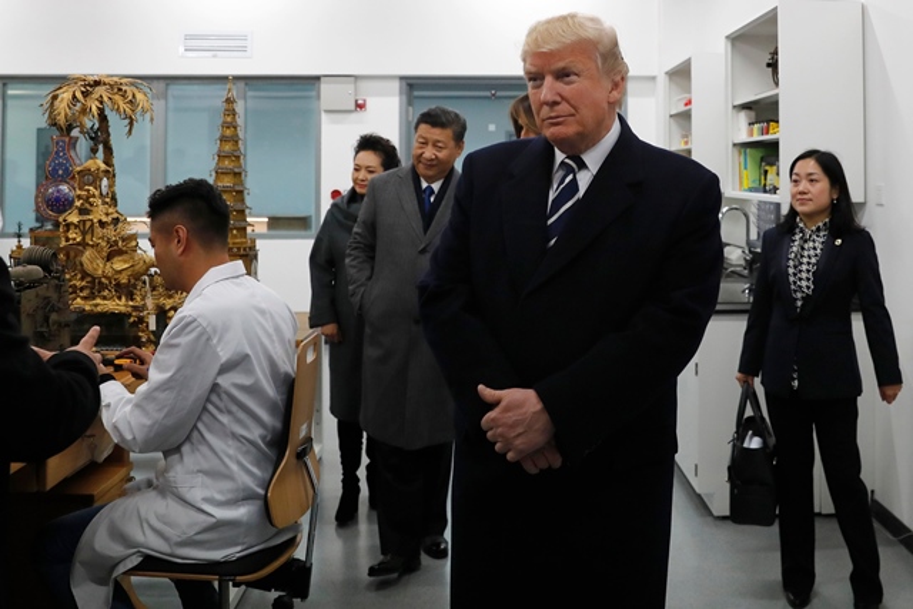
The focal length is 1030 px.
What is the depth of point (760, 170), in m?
6.06
